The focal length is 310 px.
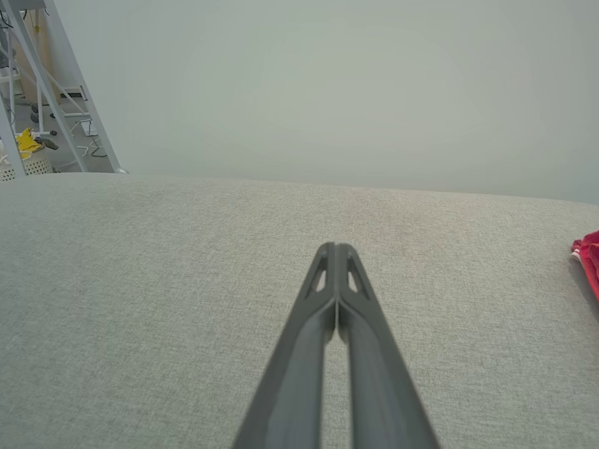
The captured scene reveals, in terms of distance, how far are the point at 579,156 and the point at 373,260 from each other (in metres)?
0.521

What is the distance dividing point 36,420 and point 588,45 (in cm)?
78.0

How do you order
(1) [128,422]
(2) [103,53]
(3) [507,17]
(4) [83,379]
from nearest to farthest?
(1) [128,422] < (4) [83,379] < (3) [507,17] < (2) [103,53]

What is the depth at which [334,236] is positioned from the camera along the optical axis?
1.107ft

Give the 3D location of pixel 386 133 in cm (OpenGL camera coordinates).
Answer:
(17.2, 18.0, -59.5)

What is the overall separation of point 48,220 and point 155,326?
270 millimetres

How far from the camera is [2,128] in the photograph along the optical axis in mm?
1071

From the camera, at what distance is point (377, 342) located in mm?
67

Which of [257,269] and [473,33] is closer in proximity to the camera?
[257,269]

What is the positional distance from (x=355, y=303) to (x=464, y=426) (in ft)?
0.561

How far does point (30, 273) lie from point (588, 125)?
0.828 meters

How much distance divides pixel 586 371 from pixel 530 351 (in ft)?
0.122

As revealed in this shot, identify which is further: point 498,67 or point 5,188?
point 5,188

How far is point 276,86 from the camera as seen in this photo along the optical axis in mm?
609

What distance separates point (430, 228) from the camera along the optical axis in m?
0.345

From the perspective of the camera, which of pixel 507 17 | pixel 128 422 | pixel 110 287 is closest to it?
pixel 128 422

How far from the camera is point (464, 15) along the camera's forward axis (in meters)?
0.451

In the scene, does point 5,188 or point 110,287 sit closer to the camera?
point 110,287

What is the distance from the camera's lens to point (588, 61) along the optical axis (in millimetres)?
433

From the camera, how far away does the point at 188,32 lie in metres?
0.599

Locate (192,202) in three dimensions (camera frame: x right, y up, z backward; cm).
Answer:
(-14.4, 3.0, -42.5)

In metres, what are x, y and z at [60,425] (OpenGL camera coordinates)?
(-0.157, -0.132, -0.204)

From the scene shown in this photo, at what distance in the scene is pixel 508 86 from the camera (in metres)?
0.489
